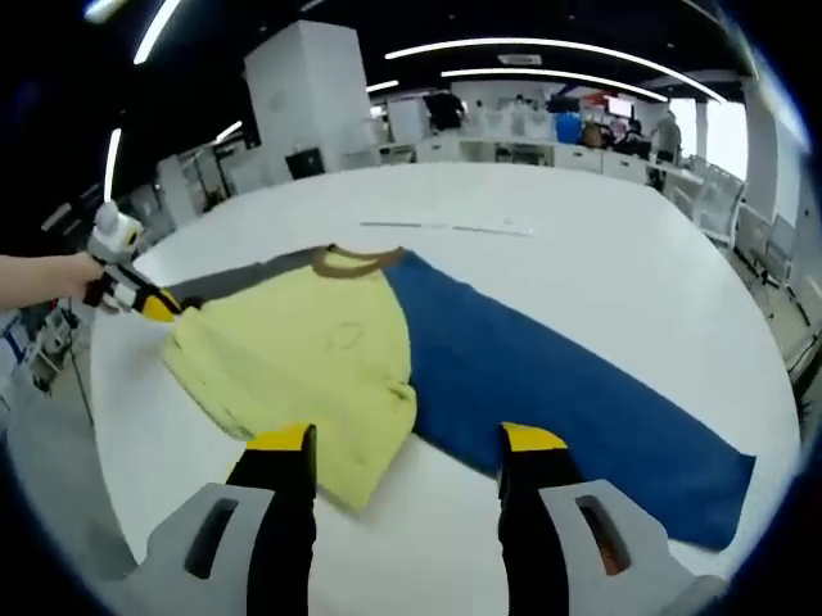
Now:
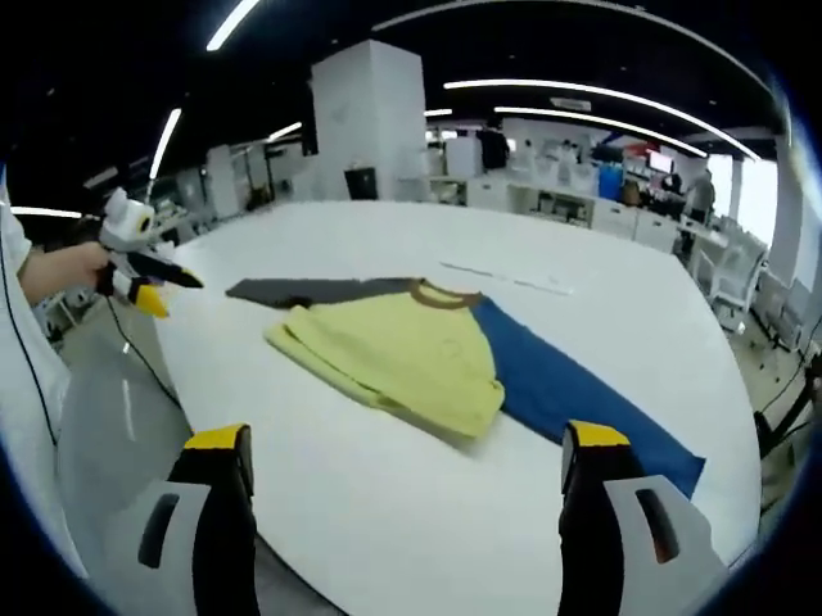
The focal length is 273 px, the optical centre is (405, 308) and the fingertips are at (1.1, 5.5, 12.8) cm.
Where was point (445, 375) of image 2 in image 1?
[325, 381]
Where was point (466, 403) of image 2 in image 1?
[339, 434]
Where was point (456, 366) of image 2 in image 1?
[350, 363]
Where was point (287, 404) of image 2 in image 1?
[161, 438]
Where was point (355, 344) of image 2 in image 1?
[227, 349]
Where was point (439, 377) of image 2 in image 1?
[316, 386]
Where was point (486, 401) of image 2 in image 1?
[380, 426]
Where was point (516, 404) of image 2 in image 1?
[443, 419]
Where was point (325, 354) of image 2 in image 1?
[200, 370]
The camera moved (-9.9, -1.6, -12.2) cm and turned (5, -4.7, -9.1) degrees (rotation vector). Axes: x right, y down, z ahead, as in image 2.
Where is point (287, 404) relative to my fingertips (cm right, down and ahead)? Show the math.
In image 1: (161, 438)
Lens distortion: too large to triangulate
Depth ≈ 29.4 cm
Right of the camera ≈ -14.4 cm
Down from the camera ≈ 11.7 cm
From the fingertips = (right, down, depth) − fingertips = (-14.4, 11.7, 29.4) − (1.1, 5.5, 12.8) = (-15.5, 6.2, 16.6) cm
Between the fingers? no
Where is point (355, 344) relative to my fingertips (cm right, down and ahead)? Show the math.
In image 1: (227, 349)
Lens distortion: too large to triangulate
Depth ≈ 37.2 cm
Right of the camera ≈ -7.0 cm
Down from the camera ≈ 5.0 cm
From the fingertips = (right, down, depth) − fingertips = (-7.0, 5.0, 37.2) − (1.1, 5.5, 12.8) = (-8.1, -0.5, 24.4) cm
Between the fingers? no
